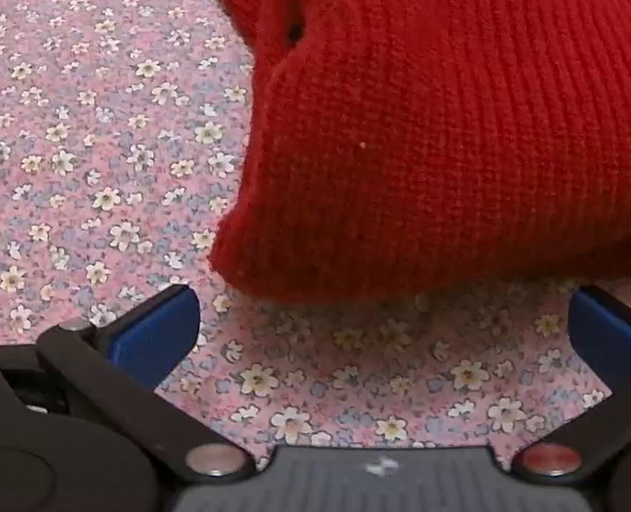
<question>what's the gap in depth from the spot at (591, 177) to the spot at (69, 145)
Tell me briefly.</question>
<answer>By about 0.104 metres.</answer>
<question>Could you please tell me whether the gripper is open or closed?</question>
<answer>The gripper is open.</answer>
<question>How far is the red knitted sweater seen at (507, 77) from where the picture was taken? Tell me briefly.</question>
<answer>Looks like 0.147 metres.</answer>
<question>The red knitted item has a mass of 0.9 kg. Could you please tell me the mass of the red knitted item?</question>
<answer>0.9 kg</answer>
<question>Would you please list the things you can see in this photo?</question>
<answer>I can see a red knitted item, a pink flowered cloth, and a black gripper with blue pads on its fingers.</answer>
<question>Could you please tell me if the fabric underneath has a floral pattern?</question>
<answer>Yes, the fabric underneath has a floral pattern.</answer>
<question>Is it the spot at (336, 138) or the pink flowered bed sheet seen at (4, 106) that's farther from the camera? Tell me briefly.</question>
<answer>Farther: the pink flowered bed sheet seen at (4, 106)</answer>
